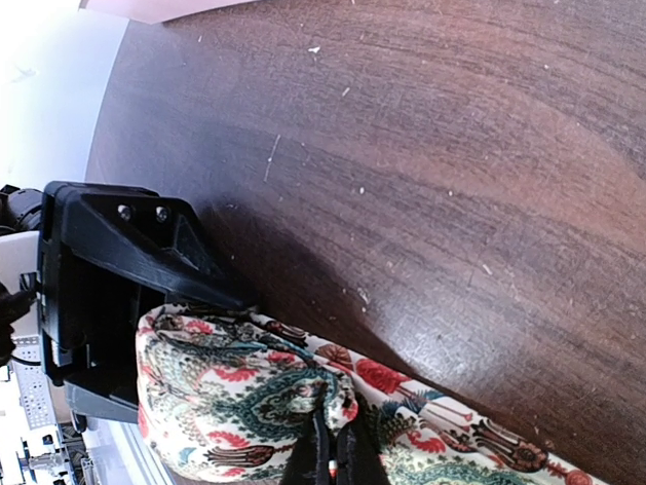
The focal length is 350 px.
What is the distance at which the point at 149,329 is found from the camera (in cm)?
8.7

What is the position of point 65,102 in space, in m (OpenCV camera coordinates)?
(-0.424, -0.228, 0.430)

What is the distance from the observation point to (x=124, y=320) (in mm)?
146

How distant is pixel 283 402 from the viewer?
8.2cm

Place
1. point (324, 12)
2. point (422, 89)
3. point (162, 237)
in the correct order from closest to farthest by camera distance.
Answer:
point (422, 89), point (324, 12), point (162, 237)

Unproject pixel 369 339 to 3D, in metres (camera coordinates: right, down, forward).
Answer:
(0.013, 0.027, 0.095)

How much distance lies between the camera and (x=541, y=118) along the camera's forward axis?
0.211ft

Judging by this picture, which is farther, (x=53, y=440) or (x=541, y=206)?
(x=53, y=440)

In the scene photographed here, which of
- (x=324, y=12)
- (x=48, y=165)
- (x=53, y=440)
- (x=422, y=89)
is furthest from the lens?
(x=53, y=440)

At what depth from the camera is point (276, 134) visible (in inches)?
4.98

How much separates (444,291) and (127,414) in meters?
0.131

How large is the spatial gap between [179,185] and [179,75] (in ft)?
0.276

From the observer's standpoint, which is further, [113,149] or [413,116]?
[113,149]

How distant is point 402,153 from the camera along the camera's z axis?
0.090 meters

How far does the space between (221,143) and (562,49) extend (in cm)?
14.1

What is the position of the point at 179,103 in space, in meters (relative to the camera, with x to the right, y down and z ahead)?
(-0.092, -0.088, 0.197)

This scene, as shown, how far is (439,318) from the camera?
81 mm

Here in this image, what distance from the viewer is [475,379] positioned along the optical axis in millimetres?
73

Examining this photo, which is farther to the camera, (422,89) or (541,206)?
(422,89)

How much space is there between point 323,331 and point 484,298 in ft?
0.170

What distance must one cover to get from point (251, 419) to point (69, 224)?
0.317ft

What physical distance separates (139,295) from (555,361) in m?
0.161

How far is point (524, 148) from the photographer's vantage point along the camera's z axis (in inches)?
2.66
